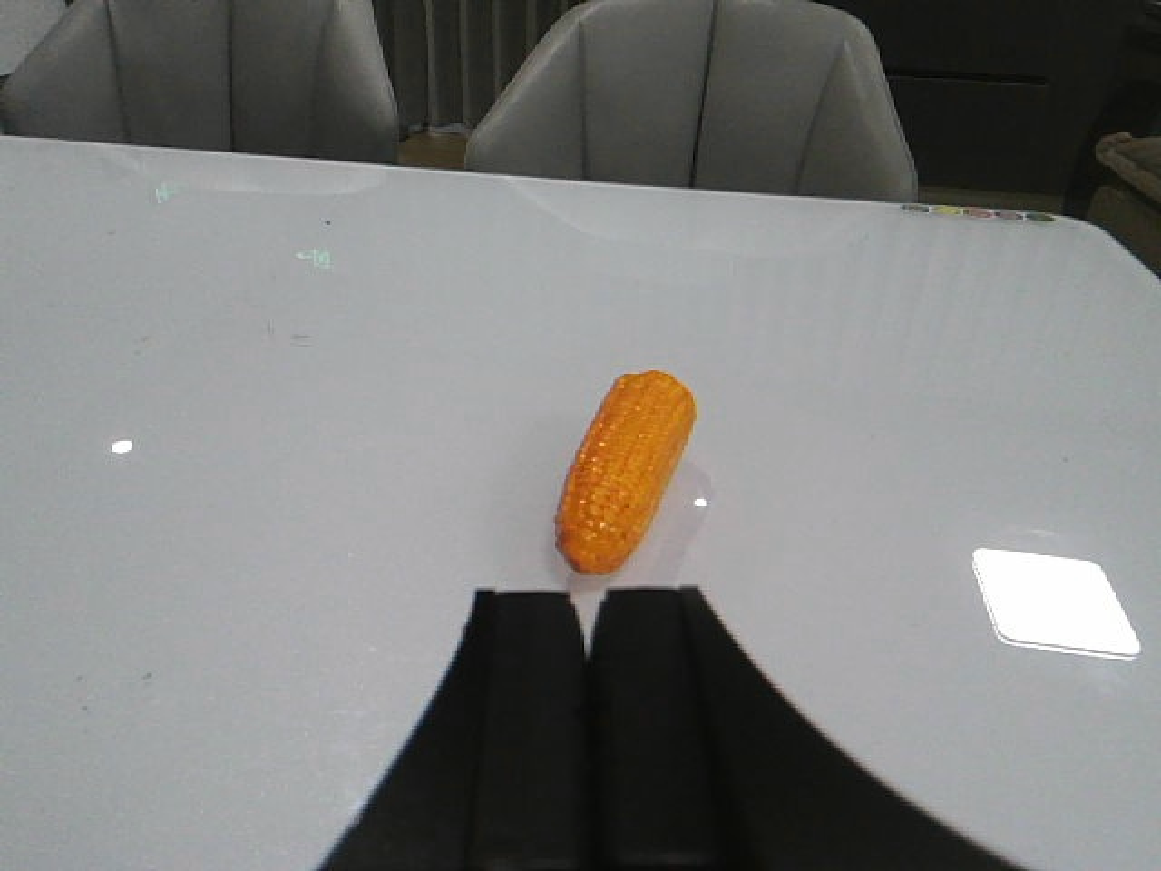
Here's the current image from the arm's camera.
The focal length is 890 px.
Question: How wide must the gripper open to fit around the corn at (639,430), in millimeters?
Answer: 42

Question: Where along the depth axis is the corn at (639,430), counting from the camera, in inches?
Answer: 16.1

